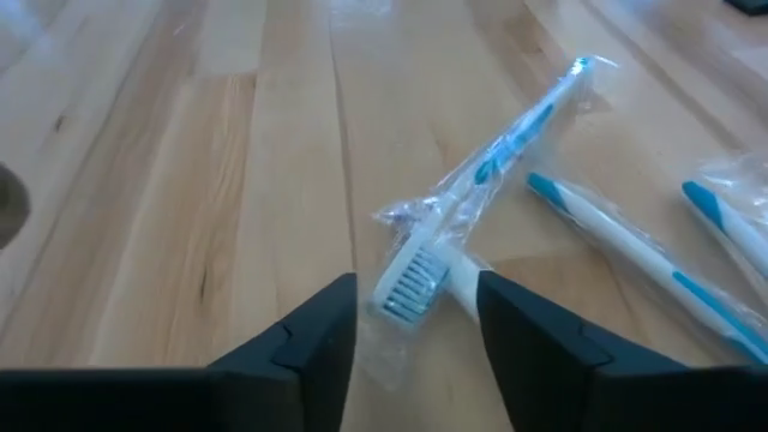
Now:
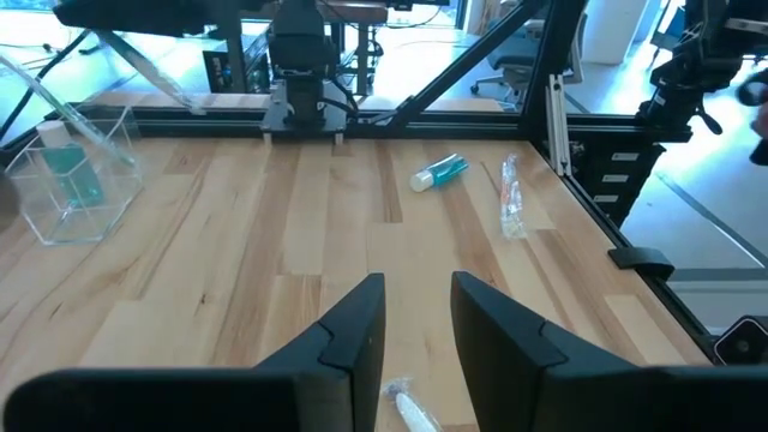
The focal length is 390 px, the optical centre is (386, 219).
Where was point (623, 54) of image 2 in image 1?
out of view
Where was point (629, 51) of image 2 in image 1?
out of view
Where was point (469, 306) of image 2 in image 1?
on the gripper
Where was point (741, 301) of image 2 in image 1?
out of view
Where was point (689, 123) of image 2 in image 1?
out of view
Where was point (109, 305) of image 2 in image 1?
out of view
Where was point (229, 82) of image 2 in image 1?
out of view
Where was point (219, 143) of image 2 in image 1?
out of view
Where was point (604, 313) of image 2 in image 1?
[739, 75]
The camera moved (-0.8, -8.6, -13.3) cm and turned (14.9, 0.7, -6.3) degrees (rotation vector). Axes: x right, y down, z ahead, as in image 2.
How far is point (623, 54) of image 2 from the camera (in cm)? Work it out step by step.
In image 1: out of view, so can't triangulate
Estimated depth ≈ 370.3 cm
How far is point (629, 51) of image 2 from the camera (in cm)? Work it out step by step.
In image 1: out of view, so can't triangulate
Estimated depth ≈ 381.6 cm
